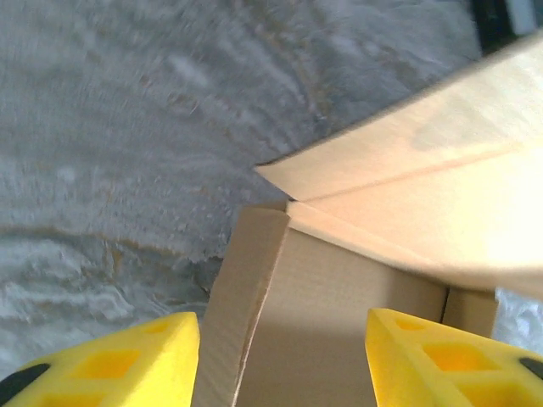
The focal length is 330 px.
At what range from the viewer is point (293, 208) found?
0.648ft

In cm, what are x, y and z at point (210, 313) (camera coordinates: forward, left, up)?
(20.2, 3.9, -6.6)

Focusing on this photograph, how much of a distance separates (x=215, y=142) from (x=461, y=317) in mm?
309

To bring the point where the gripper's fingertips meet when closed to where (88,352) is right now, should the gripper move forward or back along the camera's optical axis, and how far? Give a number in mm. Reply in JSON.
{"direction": "back", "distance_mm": 24}

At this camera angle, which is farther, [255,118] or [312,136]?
[312,136]

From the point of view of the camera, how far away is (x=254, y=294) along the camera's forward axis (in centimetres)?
17.6

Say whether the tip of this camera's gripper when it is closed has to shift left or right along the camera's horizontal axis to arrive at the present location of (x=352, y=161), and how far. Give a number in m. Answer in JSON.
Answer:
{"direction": "right", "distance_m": 0.027}

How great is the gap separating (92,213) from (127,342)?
0.178 meters

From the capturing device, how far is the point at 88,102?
224mm

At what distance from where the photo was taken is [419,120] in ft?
0.302

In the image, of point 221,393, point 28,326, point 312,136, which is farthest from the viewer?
point 312,136

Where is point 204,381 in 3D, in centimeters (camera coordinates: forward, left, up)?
(18.7, 4.1, -10.0)

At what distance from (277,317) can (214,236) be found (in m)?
0.079

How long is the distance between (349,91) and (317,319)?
21.0 cm

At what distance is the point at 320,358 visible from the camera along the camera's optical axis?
27.9cm

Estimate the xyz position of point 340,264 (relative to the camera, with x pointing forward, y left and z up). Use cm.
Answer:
(28.3, -5.5, -5.2)

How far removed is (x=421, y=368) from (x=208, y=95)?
0.243 m

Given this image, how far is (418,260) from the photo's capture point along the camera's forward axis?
0.269m

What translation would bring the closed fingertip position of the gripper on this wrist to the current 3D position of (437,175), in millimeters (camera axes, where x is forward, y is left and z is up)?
(28, -58, 46)

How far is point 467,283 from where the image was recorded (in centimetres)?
31.8

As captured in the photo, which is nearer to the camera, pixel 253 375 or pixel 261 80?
pixel 253 375

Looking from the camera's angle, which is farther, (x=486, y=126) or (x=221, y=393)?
(x=221, y=393)

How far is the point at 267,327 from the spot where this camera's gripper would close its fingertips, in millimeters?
169

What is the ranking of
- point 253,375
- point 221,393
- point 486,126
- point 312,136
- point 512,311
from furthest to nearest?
point 512,311
point 312,136
point 253,375
point 221,393
point 486,126

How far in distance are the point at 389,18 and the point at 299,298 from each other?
0.294 meters

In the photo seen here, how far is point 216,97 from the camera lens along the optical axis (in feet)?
0.858

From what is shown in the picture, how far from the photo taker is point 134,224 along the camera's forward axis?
23.5 centimetres
